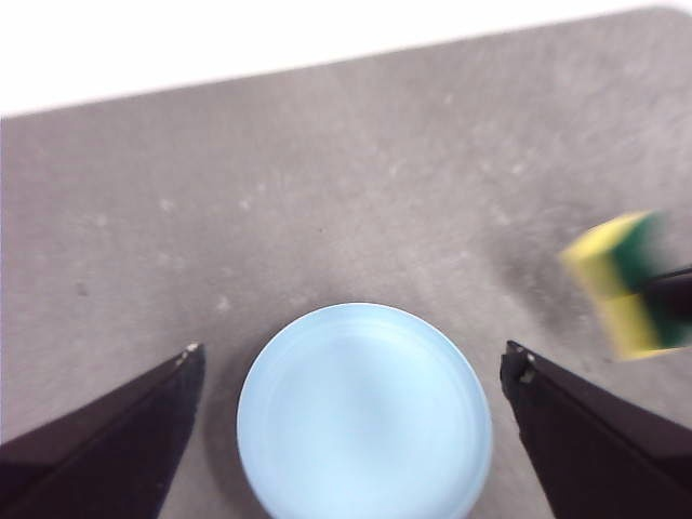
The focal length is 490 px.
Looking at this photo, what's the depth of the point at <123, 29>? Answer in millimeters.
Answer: approximately 567 millimeters
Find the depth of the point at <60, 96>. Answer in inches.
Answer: approximately 23.6 inches
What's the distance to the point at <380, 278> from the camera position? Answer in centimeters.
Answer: approximately 50.1 centimeters
